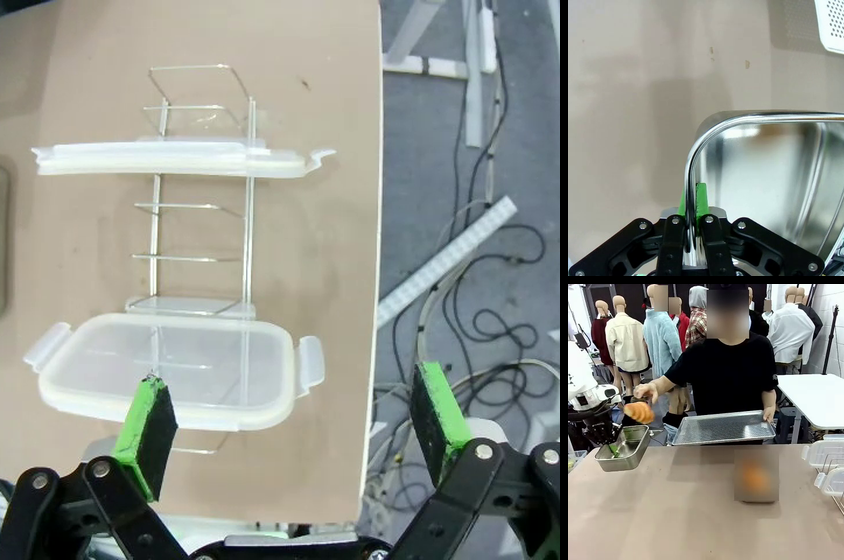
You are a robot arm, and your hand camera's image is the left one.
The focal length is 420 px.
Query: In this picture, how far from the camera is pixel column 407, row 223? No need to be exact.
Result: Roughly 50 inches.
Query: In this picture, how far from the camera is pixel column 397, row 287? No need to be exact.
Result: Roughly 51 inches.
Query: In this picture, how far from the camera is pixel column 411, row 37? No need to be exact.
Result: Roughly 39 inches.
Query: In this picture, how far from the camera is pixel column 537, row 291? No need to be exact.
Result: Roughly 49 inches.
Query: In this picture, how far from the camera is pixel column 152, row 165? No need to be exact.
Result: Roughly 9 inches.
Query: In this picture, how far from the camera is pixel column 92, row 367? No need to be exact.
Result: Roughly 11 inches.
